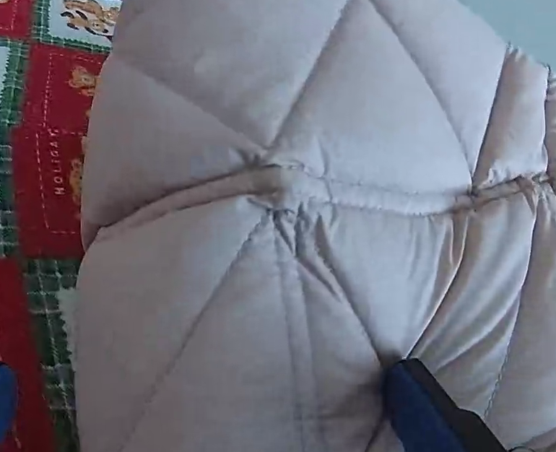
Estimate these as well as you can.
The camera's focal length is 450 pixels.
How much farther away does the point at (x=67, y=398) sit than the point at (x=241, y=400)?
27 mm

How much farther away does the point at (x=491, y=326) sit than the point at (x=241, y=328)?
28 mm

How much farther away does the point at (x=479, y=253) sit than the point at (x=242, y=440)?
38 mm

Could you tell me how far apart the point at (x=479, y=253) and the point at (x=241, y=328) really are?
77 mm

